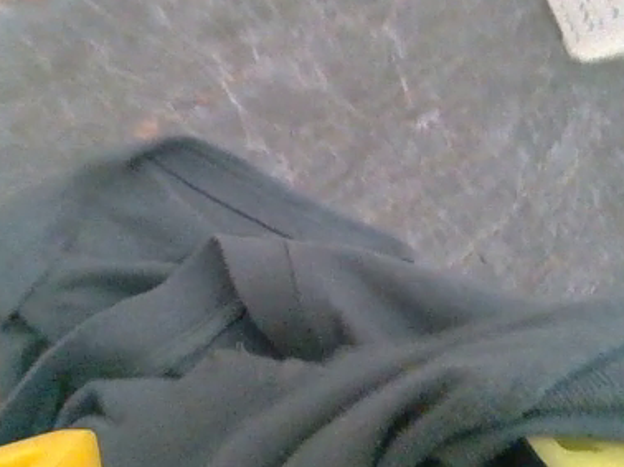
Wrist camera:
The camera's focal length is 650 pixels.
1. Which of the two, the point at column 281, row 230 or the point at column 406, row 12, is further from the camera?
1: the point at column 281, row 230
2: the point at column 406, row 12
2
2. Which of the two, the point at column 504, row 167 or the point at column 297, row 179, is further from the camera?
1: the point at column 504, row 167
2: the point at column 297, row 179
1
3. Which of the two, the point at column 45, row 68 or the point at column 603, row 61, is further from the camera?
1: the point at column 603, row 61
2: the point at column 45, row 68
1
4. Say the depth of the point at column 568, row 383.
1: 62mm
2: 43mm
3: 88mm
3
5. I want to know how far the point at column 603, row 61 is from the point at column 297, row 179.
1: 737mm
2: 360mm
3: 176mm
2
6. How long would a straight line from the point at column 281, row 230 to the point at column 406, row 12 be?
1: 903mm
2: 212mm
3: 1863mm
4: 438mm
2
